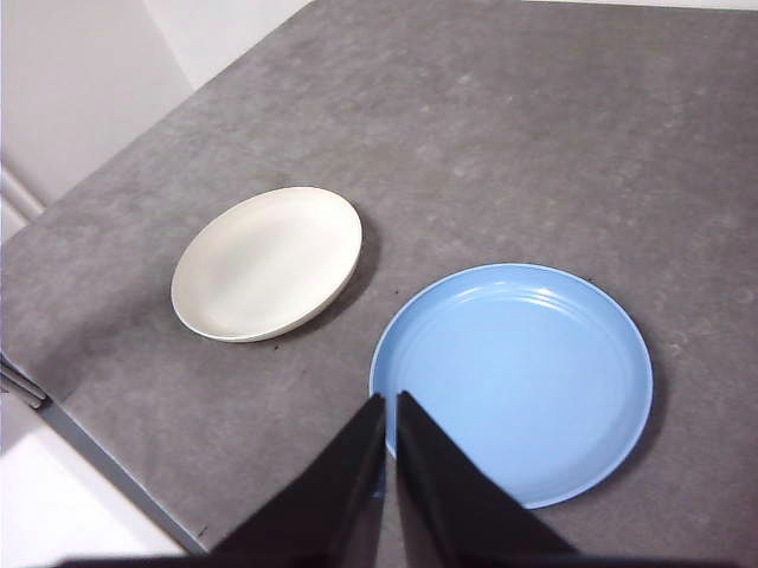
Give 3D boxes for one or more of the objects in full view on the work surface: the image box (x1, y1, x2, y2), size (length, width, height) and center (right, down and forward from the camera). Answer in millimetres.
1. white plate: [171, 187, 361, 342]; [189, 186, 24]; [-110, -22, 546] mm

